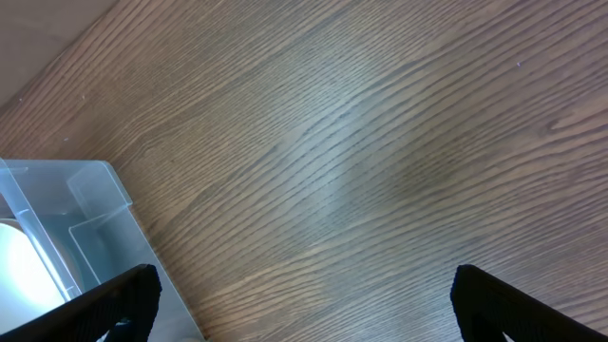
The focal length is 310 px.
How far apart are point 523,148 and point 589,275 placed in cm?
13.7

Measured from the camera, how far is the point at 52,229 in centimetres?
30.4

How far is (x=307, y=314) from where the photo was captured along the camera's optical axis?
367 millimetres

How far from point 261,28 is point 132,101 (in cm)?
18.9

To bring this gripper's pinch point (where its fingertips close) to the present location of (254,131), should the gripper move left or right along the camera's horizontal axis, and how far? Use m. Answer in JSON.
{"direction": "left", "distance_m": 0.054}

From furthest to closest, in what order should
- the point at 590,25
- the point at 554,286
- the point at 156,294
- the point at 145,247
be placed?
the point at 145,247
the point at 554,286
the point at 590,25
the point at 156,294

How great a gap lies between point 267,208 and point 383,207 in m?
0.132

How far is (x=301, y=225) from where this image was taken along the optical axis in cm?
35.5

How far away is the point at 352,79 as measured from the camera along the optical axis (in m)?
0.323

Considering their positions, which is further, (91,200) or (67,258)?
(91,200)

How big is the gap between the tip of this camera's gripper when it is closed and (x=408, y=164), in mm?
255

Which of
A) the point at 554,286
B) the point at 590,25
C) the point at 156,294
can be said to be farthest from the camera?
the point at 554,286

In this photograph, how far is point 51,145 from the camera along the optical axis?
42.4 centimetres

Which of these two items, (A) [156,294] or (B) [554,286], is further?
(B) [554,286]

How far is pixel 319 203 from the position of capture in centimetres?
34.7

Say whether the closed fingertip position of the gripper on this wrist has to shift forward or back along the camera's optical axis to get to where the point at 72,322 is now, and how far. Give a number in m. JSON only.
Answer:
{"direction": "back", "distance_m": 0.033}

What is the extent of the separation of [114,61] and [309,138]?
0.268m

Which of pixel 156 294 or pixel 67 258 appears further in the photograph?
pixel 67 258

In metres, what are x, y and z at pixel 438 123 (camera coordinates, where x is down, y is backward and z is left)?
(-0.046, -0.309, -0.138)

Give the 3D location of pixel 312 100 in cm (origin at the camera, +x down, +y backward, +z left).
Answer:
(-7.5, -33.5, -1.2)

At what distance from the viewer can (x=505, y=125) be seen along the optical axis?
29.5 centimetres

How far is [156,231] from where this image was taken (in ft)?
1.318

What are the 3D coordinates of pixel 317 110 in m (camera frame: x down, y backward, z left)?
(-0.064, -0.335, -0.018)

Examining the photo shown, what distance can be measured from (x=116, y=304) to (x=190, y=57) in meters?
0.341

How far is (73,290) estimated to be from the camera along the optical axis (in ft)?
0.904

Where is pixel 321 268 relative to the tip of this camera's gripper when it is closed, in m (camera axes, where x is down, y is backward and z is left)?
(0.079, -0.261, -0.024)

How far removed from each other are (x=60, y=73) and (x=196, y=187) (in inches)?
9.60
